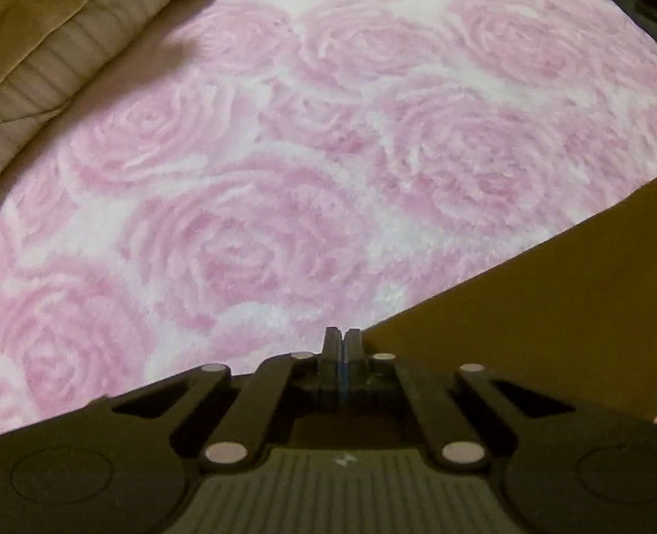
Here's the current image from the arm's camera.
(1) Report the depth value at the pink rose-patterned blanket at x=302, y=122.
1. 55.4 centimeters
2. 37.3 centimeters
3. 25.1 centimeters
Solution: 3. 25.1 centimeters
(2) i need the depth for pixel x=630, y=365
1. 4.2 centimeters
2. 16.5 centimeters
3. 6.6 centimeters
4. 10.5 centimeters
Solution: 2. 16.5 centimeters
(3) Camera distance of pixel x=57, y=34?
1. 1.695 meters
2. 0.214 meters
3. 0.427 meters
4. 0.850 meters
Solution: 2. 0.214 meters
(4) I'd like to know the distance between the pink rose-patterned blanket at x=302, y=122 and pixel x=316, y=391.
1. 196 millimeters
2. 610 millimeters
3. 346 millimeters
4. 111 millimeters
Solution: 1. 196 millimeters
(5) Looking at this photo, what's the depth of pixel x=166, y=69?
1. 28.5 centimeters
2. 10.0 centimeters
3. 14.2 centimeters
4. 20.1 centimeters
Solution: 1. 28.5 centimeters
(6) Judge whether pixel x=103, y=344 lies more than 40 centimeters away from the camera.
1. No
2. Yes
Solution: 1. No
